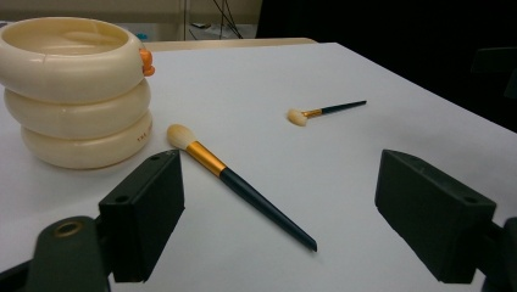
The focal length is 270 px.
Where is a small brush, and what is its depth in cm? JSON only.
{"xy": [296, 116], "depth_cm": 34.8}
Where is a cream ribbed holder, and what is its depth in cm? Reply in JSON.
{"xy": [76, 62], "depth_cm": 17.4}
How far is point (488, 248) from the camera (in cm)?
6.4
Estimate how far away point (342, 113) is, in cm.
39.7
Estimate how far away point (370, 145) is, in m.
0.344
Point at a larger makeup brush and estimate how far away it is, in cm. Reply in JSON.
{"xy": [182, 139], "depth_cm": 26.3}
